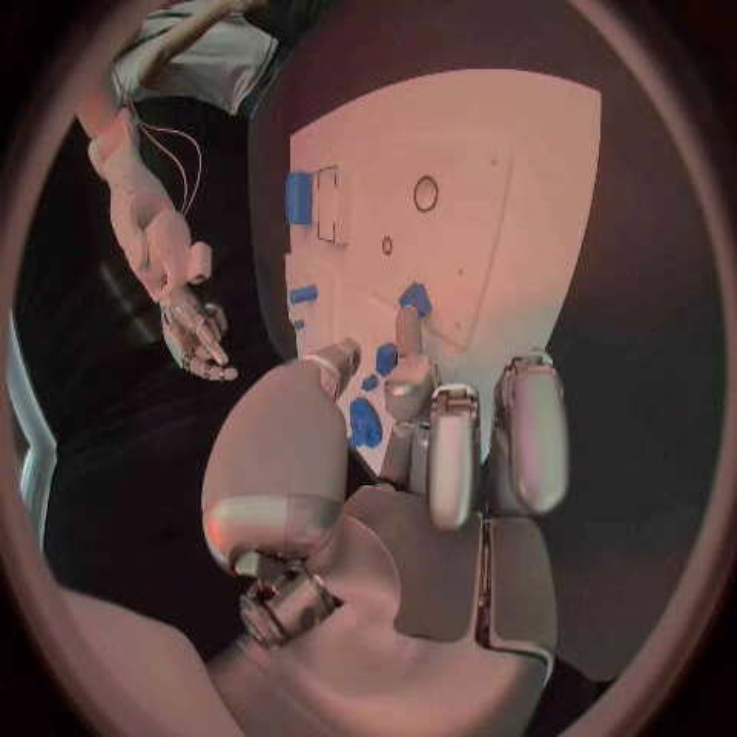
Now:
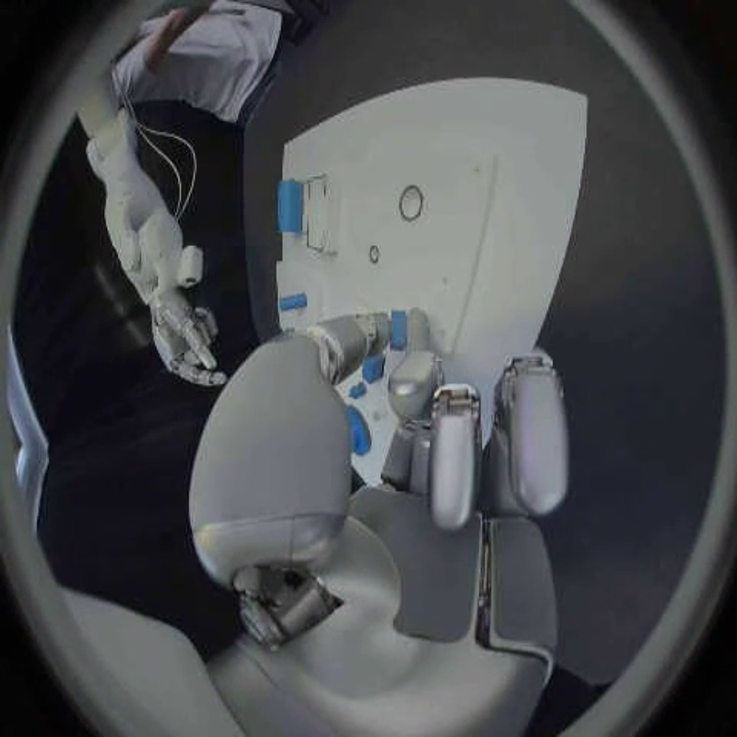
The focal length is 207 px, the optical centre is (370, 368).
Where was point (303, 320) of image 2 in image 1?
[314, 312]
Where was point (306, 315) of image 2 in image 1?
[317, 307]
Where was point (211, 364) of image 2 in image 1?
[222, 360]
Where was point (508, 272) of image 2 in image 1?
[524, 265]
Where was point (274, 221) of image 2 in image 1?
[282, 213]
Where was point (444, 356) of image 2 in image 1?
[458, 350]
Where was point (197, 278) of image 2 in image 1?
[206, 275]
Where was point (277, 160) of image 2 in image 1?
[284, 151]
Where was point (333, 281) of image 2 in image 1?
[345, 273]
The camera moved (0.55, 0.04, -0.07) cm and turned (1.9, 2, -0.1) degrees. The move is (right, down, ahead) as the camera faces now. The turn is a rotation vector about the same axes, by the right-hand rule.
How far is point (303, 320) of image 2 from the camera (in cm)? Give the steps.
In image 1: (314, 312)
Lens distortion: too large to triangulate
Depth by eye ≈ 27.8 cm
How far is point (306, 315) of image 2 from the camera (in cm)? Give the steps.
In image 1: (317, 307)
Lens distortion: too large to triangulate
Depth by eye ≈ 27.0 cm
